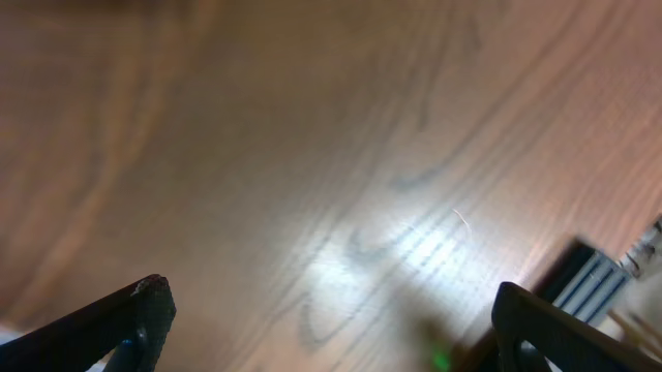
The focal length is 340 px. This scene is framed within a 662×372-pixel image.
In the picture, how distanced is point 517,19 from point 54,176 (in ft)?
1.219

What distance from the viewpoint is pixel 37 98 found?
0.228 metres

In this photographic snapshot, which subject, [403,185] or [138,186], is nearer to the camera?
[138,186]

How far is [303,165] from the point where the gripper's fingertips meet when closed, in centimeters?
18.1

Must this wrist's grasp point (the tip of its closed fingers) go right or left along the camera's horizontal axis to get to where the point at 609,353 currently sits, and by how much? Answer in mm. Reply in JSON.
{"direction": "right", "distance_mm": 49}

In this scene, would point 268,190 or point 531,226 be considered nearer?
point 268,190

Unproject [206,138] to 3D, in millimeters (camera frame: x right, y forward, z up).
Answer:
(-91, 252, 34)

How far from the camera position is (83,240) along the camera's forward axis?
10.14 inches

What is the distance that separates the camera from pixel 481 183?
0.296 metres

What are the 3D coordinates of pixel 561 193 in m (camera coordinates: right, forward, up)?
(0.219, 0.312, -0.009)

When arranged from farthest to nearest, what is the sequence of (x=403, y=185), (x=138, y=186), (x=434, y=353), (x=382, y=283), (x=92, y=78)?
(x=434, y=353)
(x=382, y=283)
(x=403, y=185)
(x=138, y=186)
(x=92, y=78)

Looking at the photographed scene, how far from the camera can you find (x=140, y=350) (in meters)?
0.084

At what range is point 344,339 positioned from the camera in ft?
1.047

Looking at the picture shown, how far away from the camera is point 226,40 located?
236 millimetres

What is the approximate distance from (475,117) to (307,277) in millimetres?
198

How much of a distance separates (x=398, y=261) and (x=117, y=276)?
0.238 metres

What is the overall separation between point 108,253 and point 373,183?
0.723 feet

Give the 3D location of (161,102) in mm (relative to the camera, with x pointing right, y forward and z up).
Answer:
(-120, 240, 59)

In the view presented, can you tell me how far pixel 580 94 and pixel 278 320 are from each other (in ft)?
1.090

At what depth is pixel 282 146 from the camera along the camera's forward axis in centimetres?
26.2

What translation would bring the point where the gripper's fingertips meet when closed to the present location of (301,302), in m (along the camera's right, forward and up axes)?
(-0.024, 0.206, -0.071)

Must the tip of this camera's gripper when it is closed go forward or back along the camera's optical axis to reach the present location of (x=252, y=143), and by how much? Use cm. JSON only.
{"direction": "forward", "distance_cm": 16.3}

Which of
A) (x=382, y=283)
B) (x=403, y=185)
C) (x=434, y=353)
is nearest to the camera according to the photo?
(x=403, y=185)

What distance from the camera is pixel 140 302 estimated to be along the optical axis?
8.2cm

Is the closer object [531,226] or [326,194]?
[326,194]

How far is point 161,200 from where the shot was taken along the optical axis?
0.849 ft

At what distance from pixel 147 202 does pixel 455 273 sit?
0.909 feet
